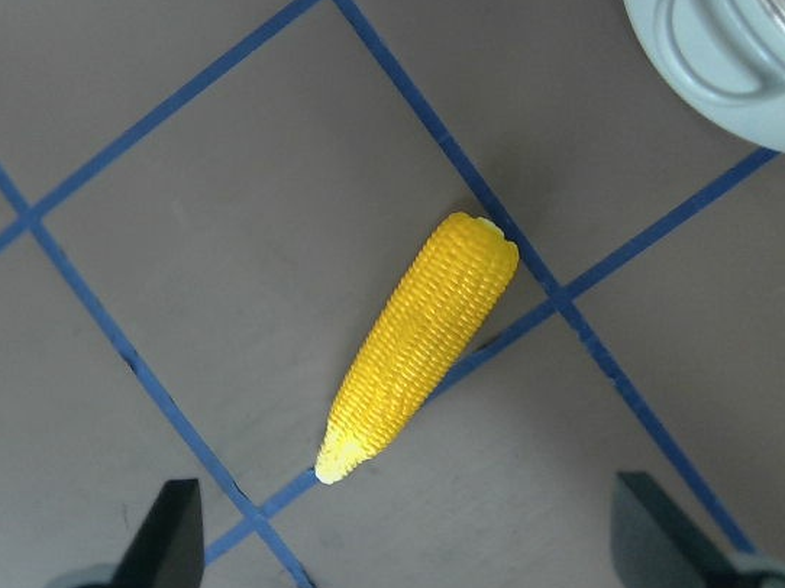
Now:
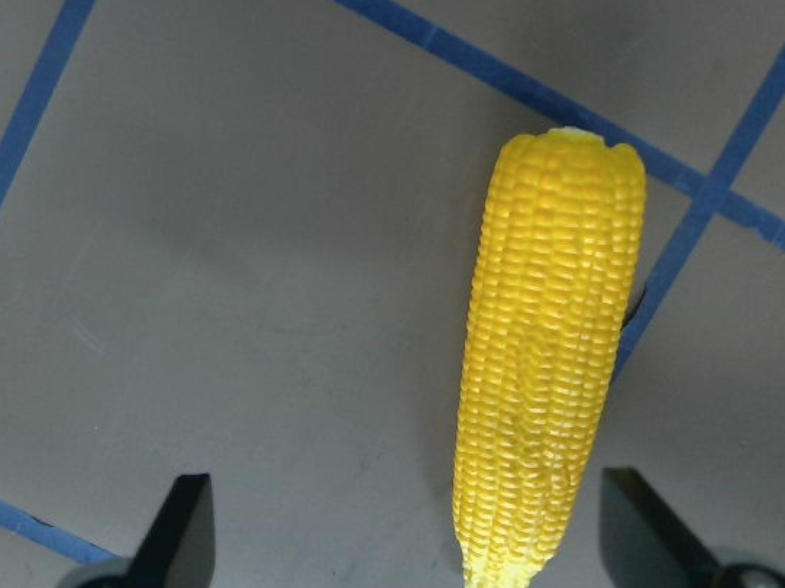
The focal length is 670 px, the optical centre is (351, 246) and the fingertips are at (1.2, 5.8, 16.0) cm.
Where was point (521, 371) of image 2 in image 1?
[401, 334]
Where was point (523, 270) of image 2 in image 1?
[427, 280]
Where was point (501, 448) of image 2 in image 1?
[373, 372]
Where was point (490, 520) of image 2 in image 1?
[350, 412]
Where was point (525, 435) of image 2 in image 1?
[388, 369]
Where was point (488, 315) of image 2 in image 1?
[400, 298]
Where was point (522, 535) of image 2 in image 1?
[363, 427]
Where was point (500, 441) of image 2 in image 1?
[374, 367]
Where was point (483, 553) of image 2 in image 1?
[337, 430]
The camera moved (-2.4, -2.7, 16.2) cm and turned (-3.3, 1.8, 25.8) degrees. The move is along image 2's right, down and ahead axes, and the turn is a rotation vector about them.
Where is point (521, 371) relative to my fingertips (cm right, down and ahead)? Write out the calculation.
Same point in image 1: (401, 334)
Lens distortion: small
Corrected for the turn = (401, 334) rotated by (3.3, -1.8, -25.8) degrees = (405, 271)
Parallax in x = 405 - 521 = -116 px
Pixels from centre = 405 - 351 = 54 px
Depth = (focal length * move right - pixels from centre * move ahead) / parallax = (670 * (-2.4) - 54 * 16.2) / (-116) = (-1608 - 874.8) / (-116) = -2482.8 / (-116) = 21.4 cm
Right of the camera = (x - centre x) * depth / focal length = (521 - 351) * 21.4 / 670 = 5.4 cm
Down from the camera = (y - centre y) * depth / focal length = (371 - 246) * 21.4 / 670 = 4.0 cm
From the fingertips = (right, down, depth) - fingertips = (5.4, 4.0, 21.4) - (1.2, 5.8, 16.0) = (4.2, -1.8, 5.4) cm
Between the fingers? no
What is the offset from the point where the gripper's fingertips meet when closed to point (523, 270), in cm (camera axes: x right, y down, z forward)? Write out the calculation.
Same point in image 1: (427, 280)
Lens distortion: small
Corrected for the turn = (427, 280) rotated by (3.3, -1.8, -25.8) degrees = (405, 211)
Parallax in x = 405 - 523 = -118 px
Pixels from centre = 405 - 351 = 54 px
Depth = (focal length * move right - pixels from centre * move ahead) / parallax = (670 * (-2.4) - 54 * 16.2) / (-118) = (-1608 - 874.8) / (-118) = -2482.8 / (-118) = 21.0 cm
Right of the camera = (x - centre x) * depth / focal length = (523 - 351) * 21.0 / 670 = 5.4 cm
Down from the camera = (y - centre y) * depth / focal length = (270 - 246) * 21.0 / 670 = 0.8 cm
From the fingertips = (right, down, depth) - fingertips = (5.4, 0.8, 21.0) - (1.2, 5.8, 16.0) = (4.2, -5.0, 5.0) cm
Between the fingers? no
